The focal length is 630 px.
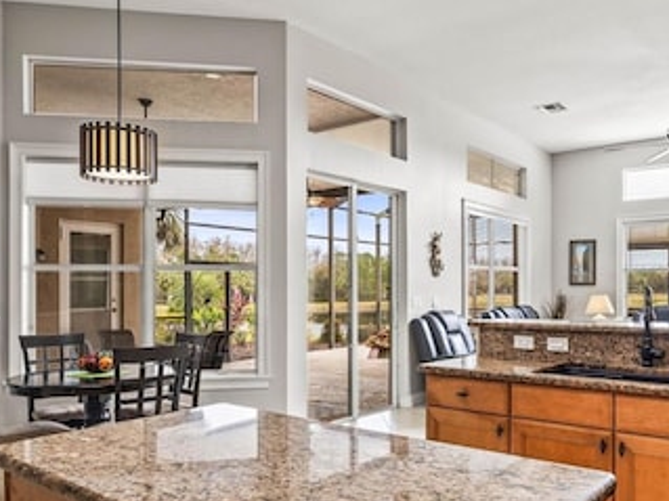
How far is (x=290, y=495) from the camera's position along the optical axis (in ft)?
3.36

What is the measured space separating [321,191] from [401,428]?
2209 millimetres

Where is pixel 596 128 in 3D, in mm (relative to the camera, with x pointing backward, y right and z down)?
(-7950, 3383, -1556)

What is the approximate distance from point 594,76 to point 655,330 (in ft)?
13.7

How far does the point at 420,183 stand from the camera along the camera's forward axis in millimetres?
6663

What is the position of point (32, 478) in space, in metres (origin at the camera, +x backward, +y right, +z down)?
(-1.21, -0.55, 0.43)

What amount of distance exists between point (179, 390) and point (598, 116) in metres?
5.99

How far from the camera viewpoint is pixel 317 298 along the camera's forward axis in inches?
219

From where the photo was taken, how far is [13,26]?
4.90 meters

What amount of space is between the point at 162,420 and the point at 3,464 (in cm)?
38

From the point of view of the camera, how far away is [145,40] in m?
4.96

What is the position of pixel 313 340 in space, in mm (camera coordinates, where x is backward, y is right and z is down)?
(-5489, -164, 789)

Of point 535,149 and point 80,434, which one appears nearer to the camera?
point 80,434

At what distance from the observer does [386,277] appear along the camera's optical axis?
639 centimetres

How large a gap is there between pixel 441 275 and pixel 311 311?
6.65 ft

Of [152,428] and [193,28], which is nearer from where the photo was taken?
[152,428]

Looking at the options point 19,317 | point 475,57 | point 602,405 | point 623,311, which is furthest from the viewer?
point 623,311

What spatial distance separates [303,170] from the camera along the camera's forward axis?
5142 mm

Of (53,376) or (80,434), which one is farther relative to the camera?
(53,376)

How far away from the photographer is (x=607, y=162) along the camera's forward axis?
8822 mm

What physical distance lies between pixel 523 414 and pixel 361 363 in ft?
12.1

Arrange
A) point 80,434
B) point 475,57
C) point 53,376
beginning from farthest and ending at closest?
point 475,57, point 53,376, point 80,434

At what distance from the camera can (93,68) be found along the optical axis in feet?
16.4
